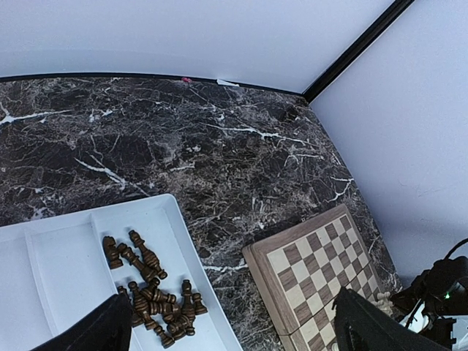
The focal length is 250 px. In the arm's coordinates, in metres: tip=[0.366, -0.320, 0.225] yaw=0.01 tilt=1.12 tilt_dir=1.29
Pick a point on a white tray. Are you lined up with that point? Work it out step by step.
White tray: pixel (55, 274)
Going straight down, the gripper lands at: (141, 318)
Gap right in the image ≈ -0.103 m
Gap up in the image ≈ 0.030 m
Image right, in the arm's axes = (cos(yaw), sin(yaw)) = (cos(0.01), sin(0.01)) = (1.000, 0.010)
Image up, in the arm's axes = (-sin(yaw), cos(yaw)) = (-0.010, 1.000)
Move = gap right × image right + gap up × image up = -0.103 × (1.000, 0.010) + 0.030 × (-0.010, 1.000) = (-0.103, 0.029) m
Goal = tip + move = (0.366, -0.320) + (-0.103, 0.029) = (0.263, -0.291) m
Length of the move = √((-0.103)² + 0.029²) = 0.107 m
Lined up (within 0.02 m)? 0.107 ≥ 0.02, so no
